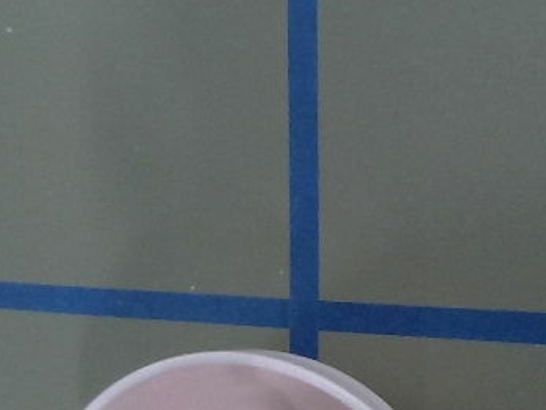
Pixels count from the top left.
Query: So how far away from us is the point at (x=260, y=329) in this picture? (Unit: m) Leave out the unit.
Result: 0.275
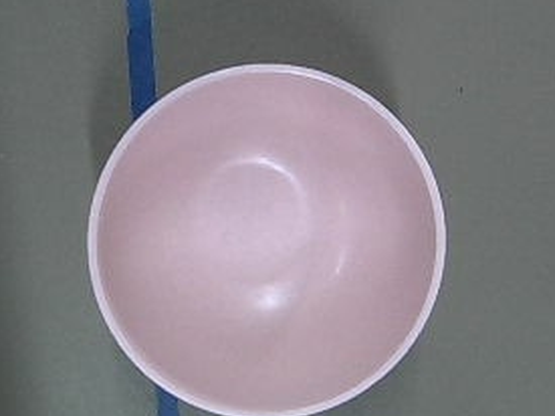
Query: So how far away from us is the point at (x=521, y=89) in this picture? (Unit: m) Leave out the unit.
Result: 0.387
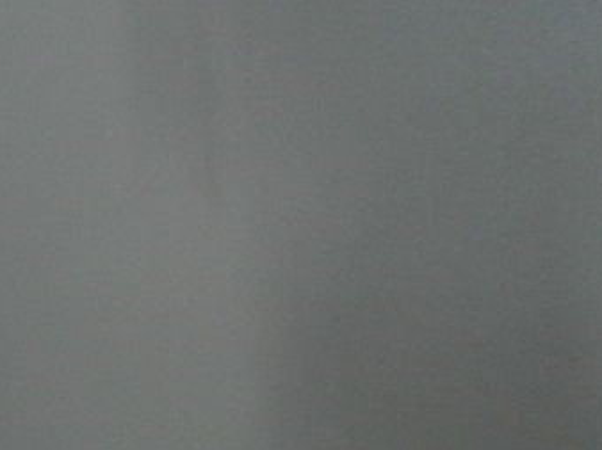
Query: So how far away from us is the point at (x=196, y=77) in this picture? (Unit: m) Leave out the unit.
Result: 0.344
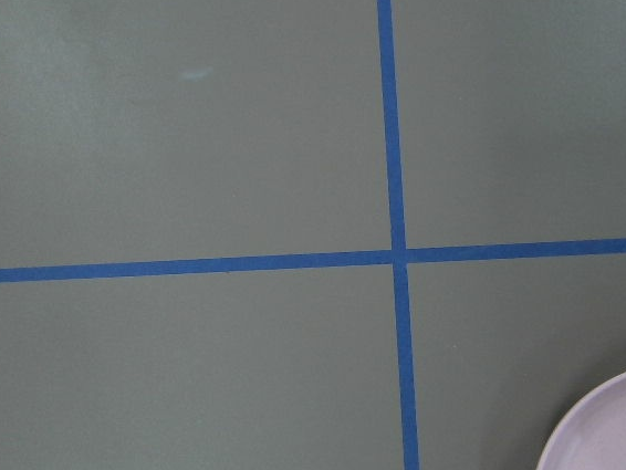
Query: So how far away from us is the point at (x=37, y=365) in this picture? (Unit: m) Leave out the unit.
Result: 0.376
